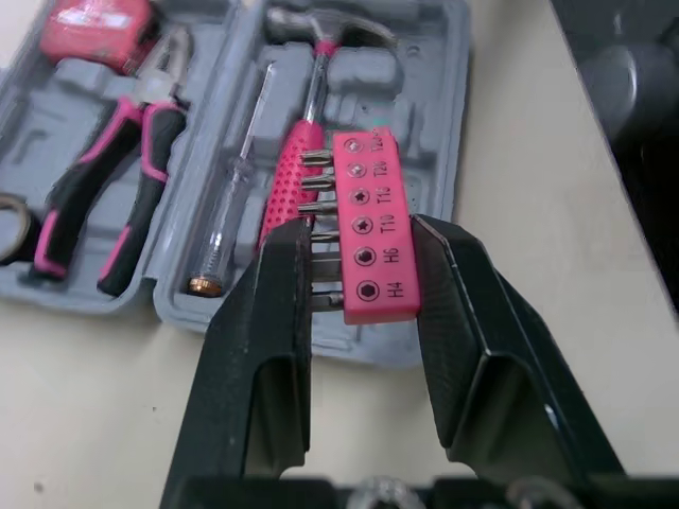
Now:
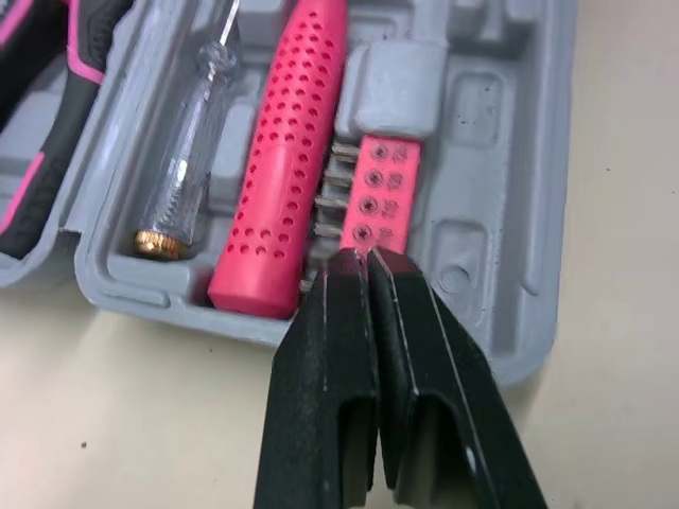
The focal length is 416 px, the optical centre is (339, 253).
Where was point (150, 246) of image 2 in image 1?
[198, 287]
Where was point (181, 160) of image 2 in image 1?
[218, 233]
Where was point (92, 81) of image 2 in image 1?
[159, 179]
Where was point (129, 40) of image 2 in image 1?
[184, 153]
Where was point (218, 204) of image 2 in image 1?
[239, 260]
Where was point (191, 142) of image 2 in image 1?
[224, 221]
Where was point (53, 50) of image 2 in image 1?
[127, 154]
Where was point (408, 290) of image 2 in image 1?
on the gripper
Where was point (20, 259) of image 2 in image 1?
[118, 295]
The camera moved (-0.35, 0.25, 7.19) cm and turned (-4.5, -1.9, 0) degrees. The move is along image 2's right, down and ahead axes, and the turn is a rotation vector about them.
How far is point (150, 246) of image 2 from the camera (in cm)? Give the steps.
Same point in image 1: (198, 287)
Lens distortion: small
Without the rotation = (198, 287) rotated by (4.5, 1.9, 0) degrees = (214, 254)
Parallax in x = 214 - 150 = 64 px
Pixels from centre = 214 - 339 = -125 px
Depth = (focal length * move right - pixels from centre * move ahead) / parallax = (416 * (-0.35) - (-125) * 7.19) / 64 = (-145.6 - (-898.75)) / 64 = 753.15 / 64 = 11.8 cm
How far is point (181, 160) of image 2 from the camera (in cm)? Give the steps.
Same point in image 1: (218, 233)
Lens distortion: small
Without the rotation = (218, 233) rotated by (4.5, 1.9, 0) degrees = (232, 200)
Parallax in x = 232 - 181 = 51 px
Pixels from centre = 232 - 339 = -107 px
Depth = (focal length * move right - pixels from centre * move ahead) / parallax = (416 * (-0.35) - (-107) * 7.19) / 51 = (-145.6 - (-769.33)) / 51 = 623.73 / 51 = 12.2 cm
